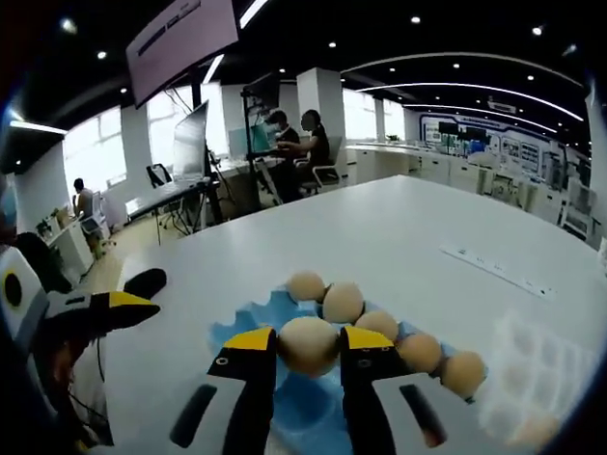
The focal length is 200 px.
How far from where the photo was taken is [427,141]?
224.98 inches

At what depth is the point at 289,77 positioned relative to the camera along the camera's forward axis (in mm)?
3996

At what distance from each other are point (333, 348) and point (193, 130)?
27.95 inches

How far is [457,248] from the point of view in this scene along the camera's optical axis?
0.32m

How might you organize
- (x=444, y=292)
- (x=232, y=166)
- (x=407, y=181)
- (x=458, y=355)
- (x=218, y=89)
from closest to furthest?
(x=458, y=355) < (x=444, y=292) < (x=407, y=181) < (x=232, y=166) < (x=218, y=89)

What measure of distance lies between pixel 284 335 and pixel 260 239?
33.7cm

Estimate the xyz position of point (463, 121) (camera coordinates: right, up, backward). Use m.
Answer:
(5.357, 3.643, -4.574)

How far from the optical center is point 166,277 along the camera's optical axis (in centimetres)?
31.9

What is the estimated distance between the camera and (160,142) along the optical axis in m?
3.28

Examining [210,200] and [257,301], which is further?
[210,200]

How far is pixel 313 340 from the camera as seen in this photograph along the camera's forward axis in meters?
0.10

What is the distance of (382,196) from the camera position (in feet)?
2.12

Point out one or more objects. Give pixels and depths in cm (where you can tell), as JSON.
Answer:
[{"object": "white table", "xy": [401, 226], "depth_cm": 43.3}, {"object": "tan egg", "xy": [308, 349], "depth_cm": 9.5}, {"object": "pale white tray", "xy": [540, 364]}, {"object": "blue egg tray", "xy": [303, 411]}]

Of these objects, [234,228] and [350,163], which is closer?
[234,228]

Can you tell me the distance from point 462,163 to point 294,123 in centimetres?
406.3

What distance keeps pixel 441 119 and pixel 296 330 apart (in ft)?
26.45

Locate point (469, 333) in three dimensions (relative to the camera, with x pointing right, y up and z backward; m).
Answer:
(0.198, -0.125, -0.157)

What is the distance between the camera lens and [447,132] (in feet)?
13.35
